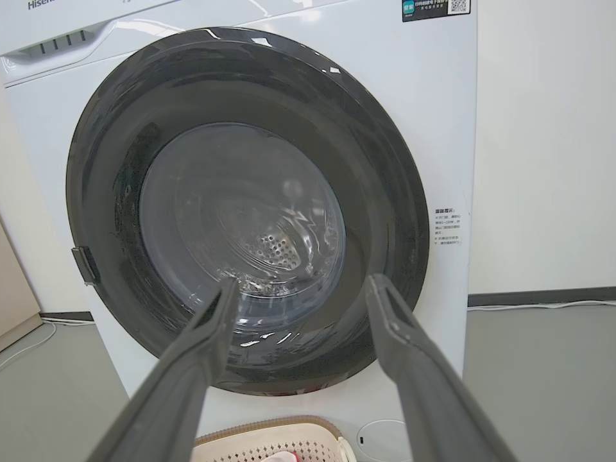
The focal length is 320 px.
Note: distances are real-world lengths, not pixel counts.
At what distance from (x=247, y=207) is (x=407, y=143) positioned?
24.0cm

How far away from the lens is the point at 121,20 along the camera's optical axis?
12.55 inches

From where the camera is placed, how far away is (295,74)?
0.310 metres

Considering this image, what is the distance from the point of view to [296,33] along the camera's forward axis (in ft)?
0.990

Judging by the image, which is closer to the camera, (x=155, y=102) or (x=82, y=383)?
(x=155, y=102)

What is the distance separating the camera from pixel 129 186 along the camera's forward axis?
1.421 feet

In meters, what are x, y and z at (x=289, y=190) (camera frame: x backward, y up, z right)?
(-0.426, 0.054, -0.024)

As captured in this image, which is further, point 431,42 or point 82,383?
point 82,383

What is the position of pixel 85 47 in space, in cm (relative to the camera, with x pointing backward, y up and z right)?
(-33.8, 20.8, -25.2)

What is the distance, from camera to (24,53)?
0.348 metres

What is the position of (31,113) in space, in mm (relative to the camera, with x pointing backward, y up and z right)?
(-388, 154, -362)

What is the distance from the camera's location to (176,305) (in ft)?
1.604

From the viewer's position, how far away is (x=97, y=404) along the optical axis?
766 mm

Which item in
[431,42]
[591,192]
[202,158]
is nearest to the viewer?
[431,42]

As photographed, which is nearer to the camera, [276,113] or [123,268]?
[276,113]

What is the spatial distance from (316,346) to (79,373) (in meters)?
0.850

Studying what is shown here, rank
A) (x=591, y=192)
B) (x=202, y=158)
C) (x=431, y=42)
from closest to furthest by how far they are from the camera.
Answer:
(x=431, y=42) < (x=202, y=158) < (x=591, y=192)

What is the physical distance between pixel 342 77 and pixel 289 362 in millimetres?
383

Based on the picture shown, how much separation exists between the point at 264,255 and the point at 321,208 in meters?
0.134

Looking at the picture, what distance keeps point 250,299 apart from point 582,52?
2.366ft

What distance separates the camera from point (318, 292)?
431mm

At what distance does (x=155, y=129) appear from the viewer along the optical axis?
377mm

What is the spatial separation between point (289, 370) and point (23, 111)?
1.672ft
